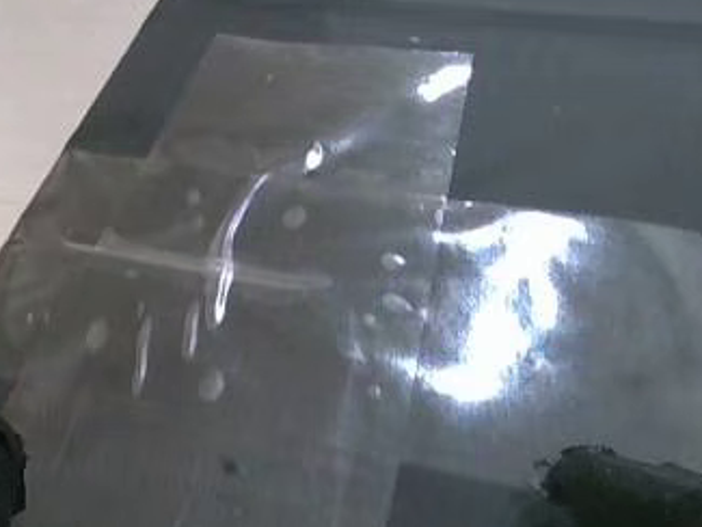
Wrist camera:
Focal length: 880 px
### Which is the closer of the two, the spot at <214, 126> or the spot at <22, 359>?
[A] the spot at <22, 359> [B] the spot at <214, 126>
[A] the spot at <22, 359>

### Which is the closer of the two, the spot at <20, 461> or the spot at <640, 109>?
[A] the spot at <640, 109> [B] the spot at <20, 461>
[B] the spot at <20, 461>

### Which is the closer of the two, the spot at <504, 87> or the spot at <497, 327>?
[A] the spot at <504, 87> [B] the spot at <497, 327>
[B] the spot at <497, 327>

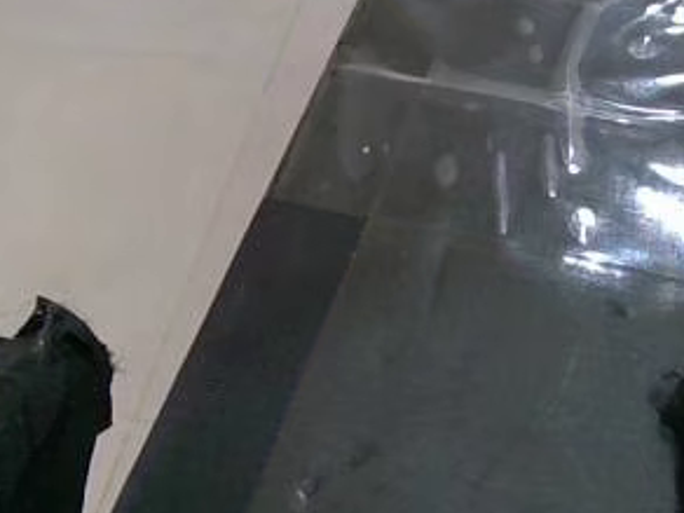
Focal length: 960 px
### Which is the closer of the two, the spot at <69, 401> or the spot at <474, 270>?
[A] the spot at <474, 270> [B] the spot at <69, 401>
[B] the spot at <69, 401>

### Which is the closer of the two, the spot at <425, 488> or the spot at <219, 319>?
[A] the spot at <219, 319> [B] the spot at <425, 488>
[B] the spot at <425, 488>

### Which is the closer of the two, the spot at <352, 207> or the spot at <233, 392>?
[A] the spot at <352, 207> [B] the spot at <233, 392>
[B] the spot at <233, 392>

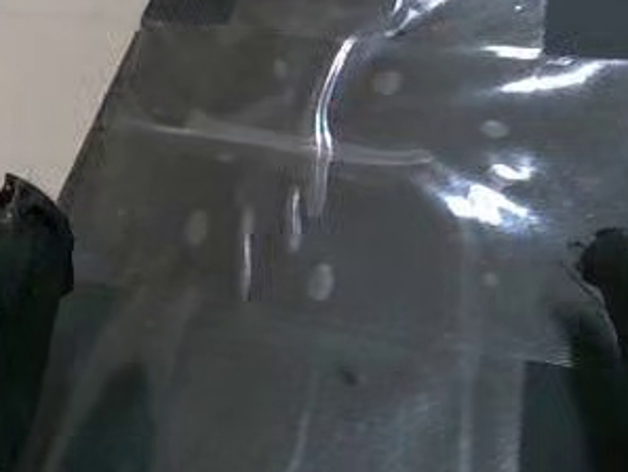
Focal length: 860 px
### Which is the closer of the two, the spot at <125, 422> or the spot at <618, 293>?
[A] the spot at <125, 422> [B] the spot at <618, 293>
[B] the spot at <618, 293>

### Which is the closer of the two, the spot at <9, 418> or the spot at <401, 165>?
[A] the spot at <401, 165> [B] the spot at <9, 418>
[B] the spot at <9, 418>

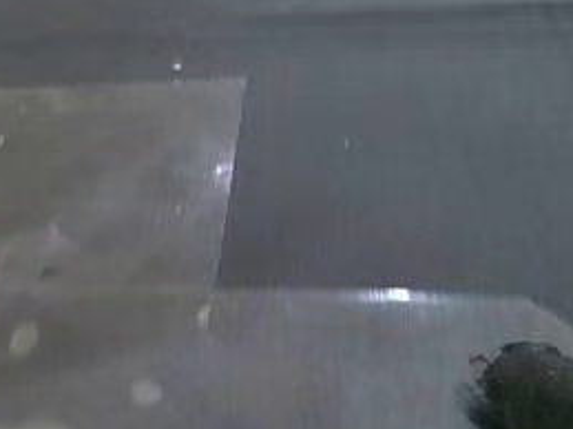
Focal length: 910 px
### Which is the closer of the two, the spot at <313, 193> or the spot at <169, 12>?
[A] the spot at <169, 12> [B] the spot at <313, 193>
[B] the spot at <313, 193>

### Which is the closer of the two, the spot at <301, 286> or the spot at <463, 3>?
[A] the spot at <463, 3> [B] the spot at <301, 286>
[B] the spot at <301, 286>

